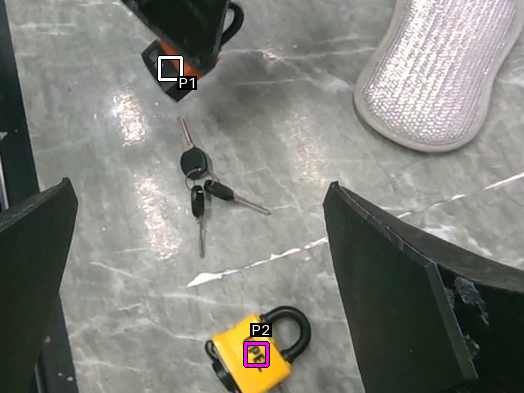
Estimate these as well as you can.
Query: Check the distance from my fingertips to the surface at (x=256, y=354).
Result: 7.3 inches
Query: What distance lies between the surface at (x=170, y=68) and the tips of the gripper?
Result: 5.9 inches
